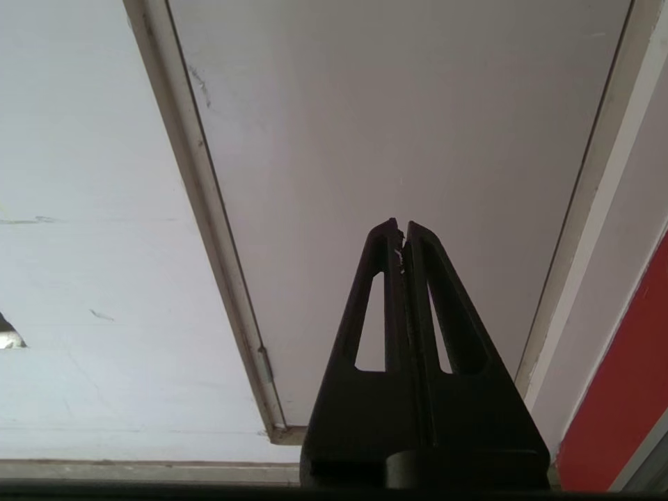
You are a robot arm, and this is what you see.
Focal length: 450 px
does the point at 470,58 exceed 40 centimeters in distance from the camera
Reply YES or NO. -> YES
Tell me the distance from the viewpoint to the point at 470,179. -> 61.3 centimeters
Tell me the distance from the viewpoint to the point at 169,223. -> 67.0 centimeters
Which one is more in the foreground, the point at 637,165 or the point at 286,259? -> The point at 637,165
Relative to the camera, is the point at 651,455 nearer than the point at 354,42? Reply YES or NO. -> NO
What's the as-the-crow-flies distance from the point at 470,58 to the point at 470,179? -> 16.2 centimeters
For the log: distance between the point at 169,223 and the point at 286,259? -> 18.2 centimeters
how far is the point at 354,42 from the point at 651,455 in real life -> 71.6 centimeters
